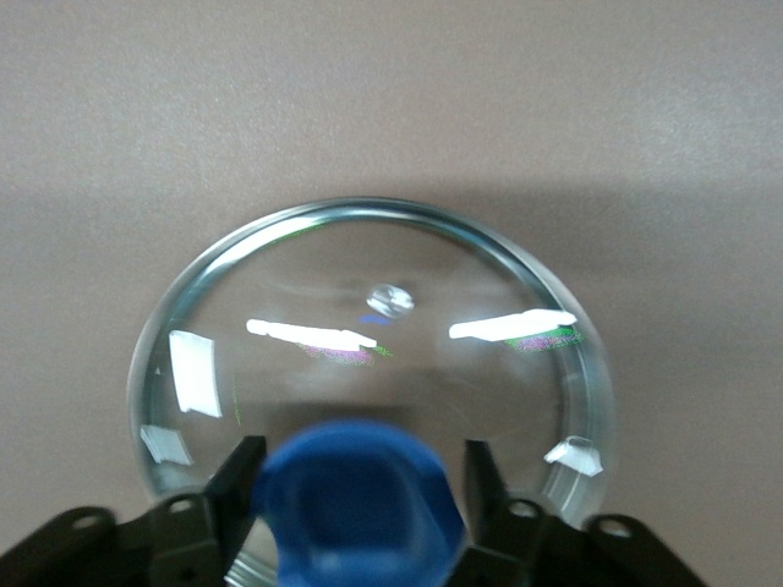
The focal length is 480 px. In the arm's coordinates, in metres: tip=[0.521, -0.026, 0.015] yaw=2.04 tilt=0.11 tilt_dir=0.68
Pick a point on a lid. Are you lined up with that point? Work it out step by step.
Lid: at (368, 366)
Spot straight below the gripper: (365, 477)
Error right in the image ≈ 0.002 m
Error up in the image ≈ 0.034 m
Image right, in the arm's axes = (cos(yaw), sin(yaw)) = (cos(2.04), sin(2.04)) = (-0.452, 0.892)
Image up, in the arm's axes = (-sin(yaw), cos(yaw)) = (-0.892, -0.452)
Move = error right * image right + error up * image up = 0.002 * (-0.452, 0.892) + 0.034 * (-0.892, -0.452) = (-0.031, -0.014) m
New position = tip + move = (0.521, -0.026) + (-0.031, -0.014) = (0.490, -0.040) m
Length of the move = sqrt((-0.031)^2 + (-0.014)^2) = 0.034 m
Lined up (within 0.02 m)? 0.034 >= 0.02, so no
